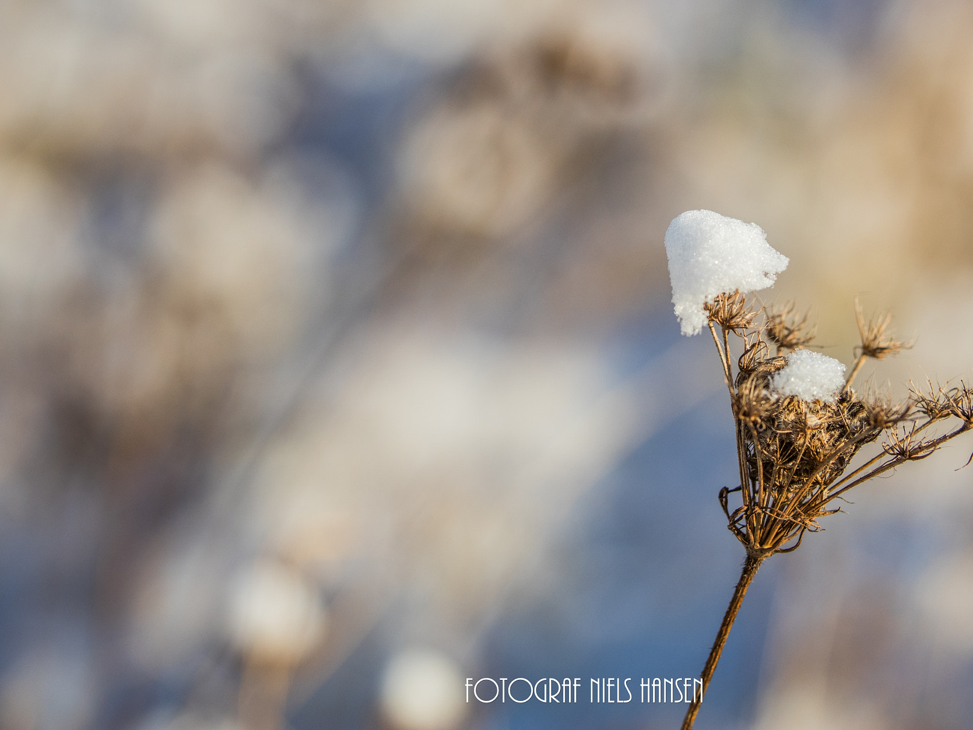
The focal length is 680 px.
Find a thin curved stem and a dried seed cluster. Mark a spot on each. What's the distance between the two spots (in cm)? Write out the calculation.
Thin curved stem: at (723, 636), depth ≈ 10.4 cm
Dried seed cluster: at (818, 428), depth ≈ 11.2 cm
Gap in the image plane ≈ 3.6 cm
Depth gap = 11.2 − 10.4 = 0.8 cm
Straight-line distance = √(gap in the image plane² + depth gap²) = √(3.6² + 0.8²) = 3.7 cm
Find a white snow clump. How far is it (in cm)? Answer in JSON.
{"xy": [716, 262], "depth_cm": 11.7}
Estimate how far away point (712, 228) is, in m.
0.119
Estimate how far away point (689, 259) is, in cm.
11.9
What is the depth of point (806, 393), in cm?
11.2
